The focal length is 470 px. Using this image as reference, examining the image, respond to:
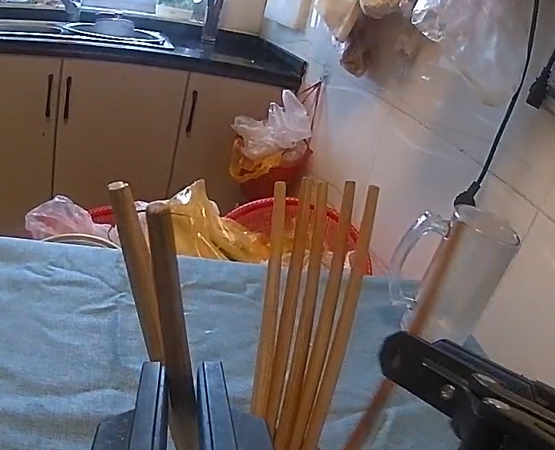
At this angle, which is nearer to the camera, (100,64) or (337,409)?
(337,409)

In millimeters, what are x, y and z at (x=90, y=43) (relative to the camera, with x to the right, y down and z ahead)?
(-506, -527, 1190)

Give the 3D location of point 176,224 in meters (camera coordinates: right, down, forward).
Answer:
(-0.170, -0.001, 0.786)

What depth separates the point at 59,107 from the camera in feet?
4.060

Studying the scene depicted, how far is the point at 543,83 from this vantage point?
572mm

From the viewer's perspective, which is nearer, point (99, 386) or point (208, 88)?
point (99, 386)

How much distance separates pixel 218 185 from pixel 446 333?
112.0cm

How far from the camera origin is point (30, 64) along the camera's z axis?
114.8 cm

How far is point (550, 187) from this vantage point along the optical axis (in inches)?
22.87

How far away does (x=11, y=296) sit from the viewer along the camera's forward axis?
0.366 meters

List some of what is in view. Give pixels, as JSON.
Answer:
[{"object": "dark brown chopstick", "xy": [169, 281]}]

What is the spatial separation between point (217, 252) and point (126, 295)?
0.383 m

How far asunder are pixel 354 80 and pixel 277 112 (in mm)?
219

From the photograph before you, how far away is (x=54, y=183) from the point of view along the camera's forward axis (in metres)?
1.344

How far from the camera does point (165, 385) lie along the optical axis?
10.7cm

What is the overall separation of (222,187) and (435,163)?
0.838m

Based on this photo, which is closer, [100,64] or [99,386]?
[99,386]

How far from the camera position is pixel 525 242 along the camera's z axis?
616 millimetres
